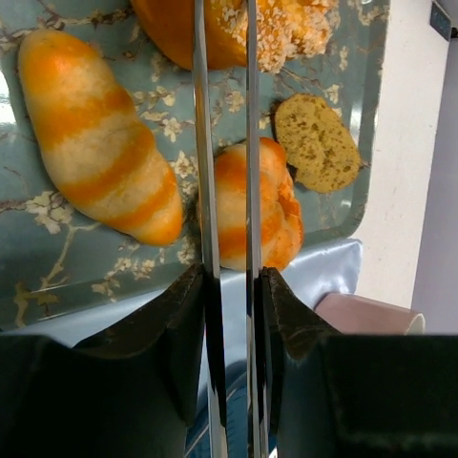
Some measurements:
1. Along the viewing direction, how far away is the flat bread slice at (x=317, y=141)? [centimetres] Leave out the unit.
33.8
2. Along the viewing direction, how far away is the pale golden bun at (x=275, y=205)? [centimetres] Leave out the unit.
27.3
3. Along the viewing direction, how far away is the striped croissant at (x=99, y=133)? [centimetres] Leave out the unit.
18.3
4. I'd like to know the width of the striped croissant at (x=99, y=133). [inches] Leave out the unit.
2.1
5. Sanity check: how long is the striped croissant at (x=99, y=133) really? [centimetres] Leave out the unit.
12.4
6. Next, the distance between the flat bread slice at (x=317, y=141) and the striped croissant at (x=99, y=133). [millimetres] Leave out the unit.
209
